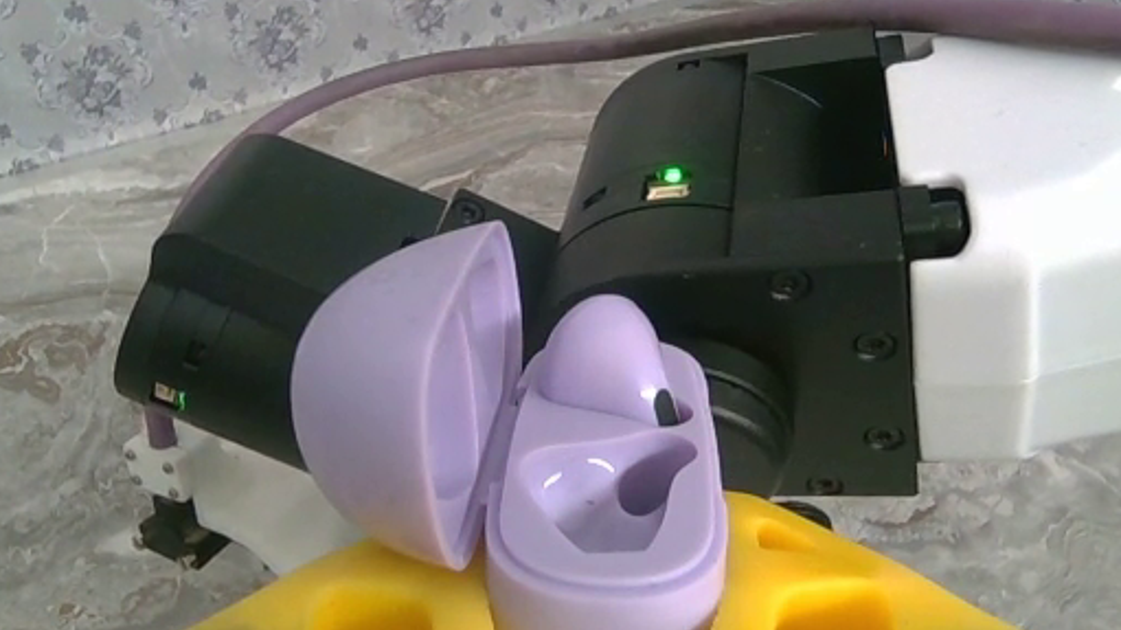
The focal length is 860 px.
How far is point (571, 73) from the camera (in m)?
0.658
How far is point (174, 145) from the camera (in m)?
0.539
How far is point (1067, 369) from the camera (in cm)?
13.1
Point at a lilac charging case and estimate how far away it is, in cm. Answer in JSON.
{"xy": [573, 459], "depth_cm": 7.8}
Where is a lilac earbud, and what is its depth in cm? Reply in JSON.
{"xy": [604, 363], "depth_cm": 8.6}
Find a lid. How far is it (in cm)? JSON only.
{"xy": [409, 361], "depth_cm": 6.6}
